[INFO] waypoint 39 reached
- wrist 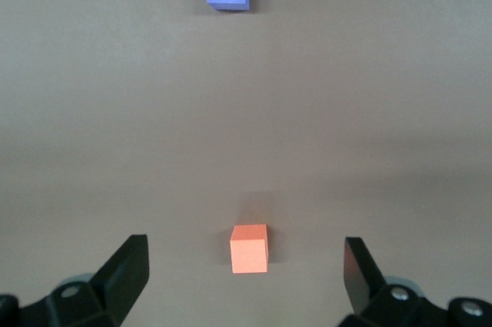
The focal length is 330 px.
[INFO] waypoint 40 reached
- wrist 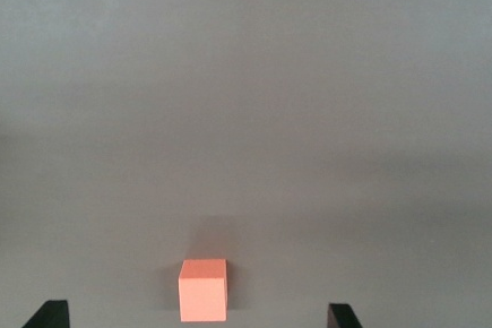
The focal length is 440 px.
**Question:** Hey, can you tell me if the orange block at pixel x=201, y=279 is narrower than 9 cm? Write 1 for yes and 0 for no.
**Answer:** 1

